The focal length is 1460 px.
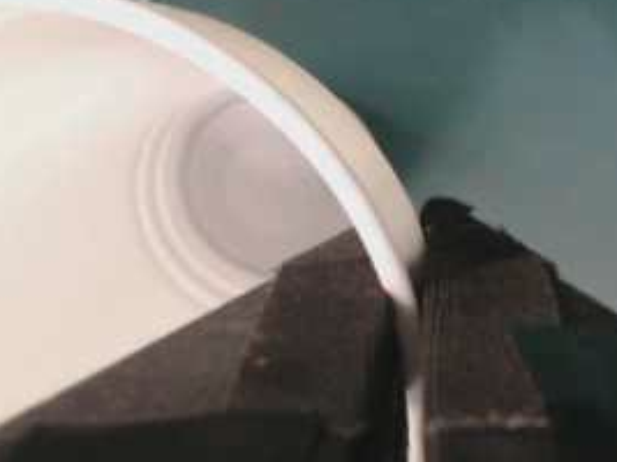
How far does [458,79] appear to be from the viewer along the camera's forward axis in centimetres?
19.6

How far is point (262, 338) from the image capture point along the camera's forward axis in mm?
90

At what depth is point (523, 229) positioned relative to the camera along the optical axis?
0.200m

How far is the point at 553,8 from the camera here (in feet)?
0.621

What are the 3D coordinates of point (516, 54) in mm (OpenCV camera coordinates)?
(28, -24, 193)

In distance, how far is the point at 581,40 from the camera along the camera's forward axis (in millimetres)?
190

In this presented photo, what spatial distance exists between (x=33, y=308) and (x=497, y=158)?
0.222ft

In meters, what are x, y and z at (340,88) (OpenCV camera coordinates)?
(0.004, -0.019, 0.200)

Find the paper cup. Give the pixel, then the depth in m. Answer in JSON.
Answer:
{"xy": [8, 255], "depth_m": 0.162}

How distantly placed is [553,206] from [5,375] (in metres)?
0.078

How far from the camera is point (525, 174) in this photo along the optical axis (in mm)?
197

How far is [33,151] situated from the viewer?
160 mm

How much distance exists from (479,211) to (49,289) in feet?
0.208

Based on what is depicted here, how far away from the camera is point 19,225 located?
0.534ft
